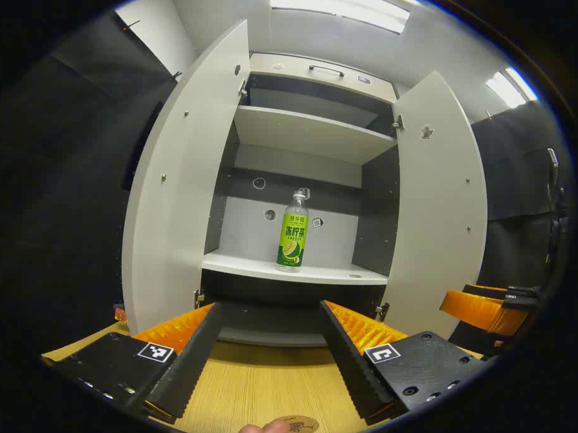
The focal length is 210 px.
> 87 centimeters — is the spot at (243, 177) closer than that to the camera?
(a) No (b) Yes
b
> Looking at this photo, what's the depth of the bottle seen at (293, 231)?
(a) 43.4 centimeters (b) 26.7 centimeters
a
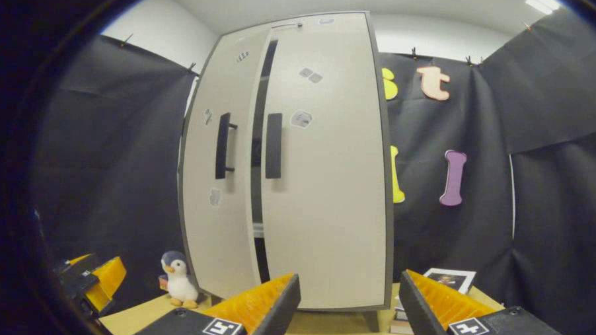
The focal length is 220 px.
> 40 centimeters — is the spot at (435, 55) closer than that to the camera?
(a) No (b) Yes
a
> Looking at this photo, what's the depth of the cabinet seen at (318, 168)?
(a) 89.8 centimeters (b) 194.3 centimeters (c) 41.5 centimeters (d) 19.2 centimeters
c
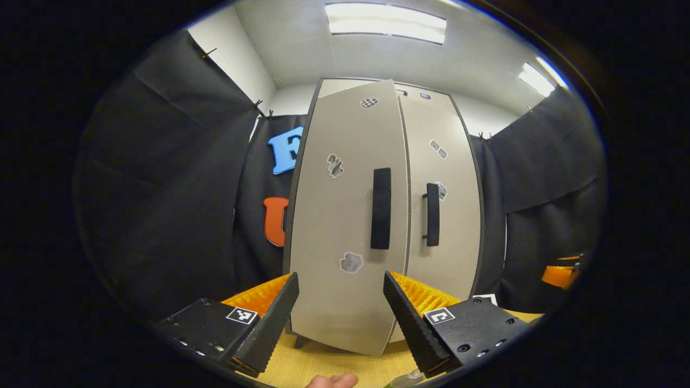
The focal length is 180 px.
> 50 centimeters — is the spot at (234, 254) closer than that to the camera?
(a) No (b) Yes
a
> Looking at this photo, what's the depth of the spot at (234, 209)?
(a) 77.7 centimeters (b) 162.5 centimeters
a
